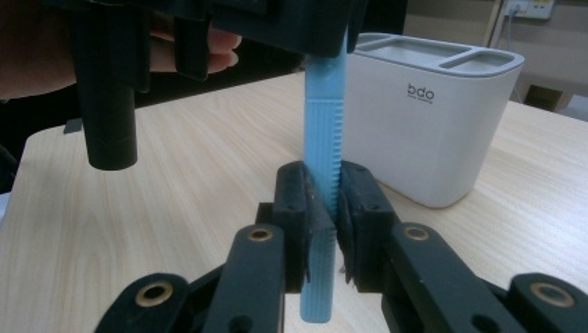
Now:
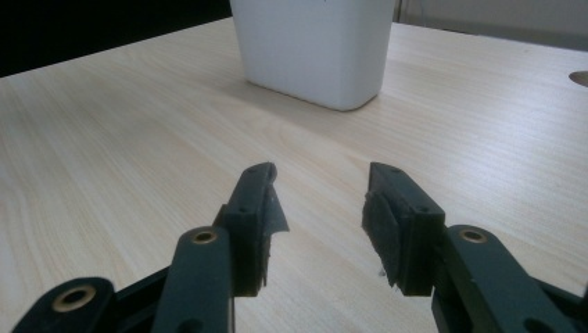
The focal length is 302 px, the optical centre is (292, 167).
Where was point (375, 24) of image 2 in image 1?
[481, 127]
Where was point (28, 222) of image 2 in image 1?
[115, 284]
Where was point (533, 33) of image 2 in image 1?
out of view
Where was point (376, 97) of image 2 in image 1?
[467, 196]
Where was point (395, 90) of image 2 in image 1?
[490, 187]
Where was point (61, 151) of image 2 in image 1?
[150, 205]
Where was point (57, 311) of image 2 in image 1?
on the gripper
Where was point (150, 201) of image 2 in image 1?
hidden
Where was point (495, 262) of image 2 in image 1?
on the gripper
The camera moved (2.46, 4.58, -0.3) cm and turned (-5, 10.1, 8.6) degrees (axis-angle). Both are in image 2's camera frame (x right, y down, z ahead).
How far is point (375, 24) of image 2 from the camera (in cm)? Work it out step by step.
Match in image 1: (481, 127)
Lens distortion: small
With the camera's turn undone = (481, 127) rotated by (5, -10.1, -8.6) degrees = (407, 82)
Parallax in y = 82 − 24 = 58 px
Pixels from centre = 82 − 167 = -85 px
Depth = (focal length × move down − pixels from centre × move ahead) / parallax = (302 × 4.58 − (-85) × (-0.3)) / 58 = (1383.16 − 25.5) / 58 = 1357.66 / 58 = 23.4 cm
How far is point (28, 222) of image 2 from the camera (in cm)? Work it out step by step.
Match in image 1: (115, 284)
Lens distortion: small
With the camera's turn undone = (115, 284) rotated by (5, -10.1, -8.6) degrees = (63, 298)
Parallax in y = 298 − 222 = 76 px
Pixels from centre = 298 − 167 = 131 px
Depth = (focal length × move down − pixels from centre × move ahead) / parallax = (302 × 4.58 − 131 × (-0.3)) / 76 = (1383.16 − (-39.3)) / 76 = 1422.46 / 76 = 18.7 cm
